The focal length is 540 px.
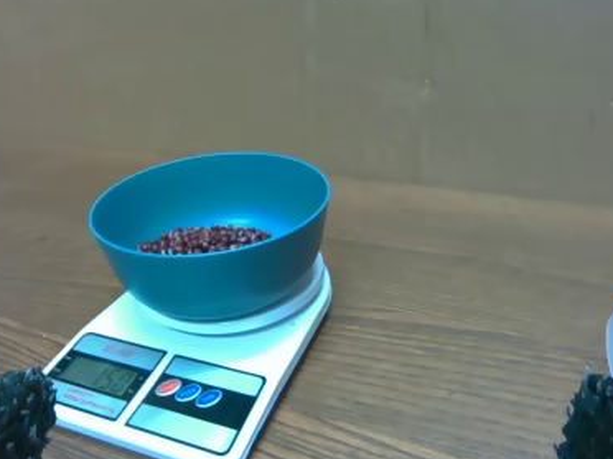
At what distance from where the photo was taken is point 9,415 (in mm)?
85

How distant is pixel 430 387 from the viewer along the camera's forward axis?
348 millimetres

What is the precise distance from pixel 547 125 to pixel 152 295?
0.441 metres

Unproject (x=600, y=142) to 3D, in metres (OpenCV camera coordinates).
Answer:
(0.305, -0.091, 0.543)

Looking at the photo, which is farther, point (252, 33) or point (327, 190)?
point (252, 33)

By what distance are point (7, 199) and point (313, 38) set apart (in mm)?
420

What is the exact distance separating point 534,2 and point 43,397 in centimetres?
55.8

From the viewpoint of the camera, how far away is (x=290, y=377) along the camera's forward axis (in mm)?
363

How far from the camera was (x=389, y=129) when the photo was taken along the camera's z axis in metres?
0.629

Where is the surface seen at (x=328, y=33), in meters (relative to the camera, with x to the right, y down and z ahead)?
(0.026, -0.228, 0.609)

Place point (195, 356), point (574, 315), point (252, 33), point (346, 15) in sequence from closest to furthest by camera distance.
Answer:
point (195, 356), point (574, 315), point (346, 15), point (252, 33)

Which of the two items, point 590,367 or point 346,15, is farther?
point 346,15

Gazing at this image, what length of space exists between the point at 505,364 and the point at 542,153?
298 mm

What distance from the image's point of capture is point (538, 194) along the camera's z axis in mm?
592

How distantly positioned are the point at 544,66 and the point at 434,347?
0.331 m

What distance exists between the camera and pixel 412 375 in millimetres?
359

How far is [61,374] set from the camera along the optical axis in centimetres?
35.1

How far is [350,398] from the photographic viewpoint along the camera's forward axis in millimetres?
344

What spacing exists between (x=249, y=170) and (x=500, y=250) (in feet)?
0.792

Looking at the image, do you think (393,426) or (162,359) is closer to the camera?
(393,426)

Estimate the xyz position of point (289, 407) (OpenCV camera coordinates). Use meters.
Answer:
(-0.011, 0.111, 0.340)

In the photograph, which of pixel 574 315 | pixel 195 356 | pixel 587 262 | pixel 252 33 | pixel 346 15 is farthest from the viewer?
pixel 252 33

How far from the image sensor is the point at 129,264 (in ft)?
1.063
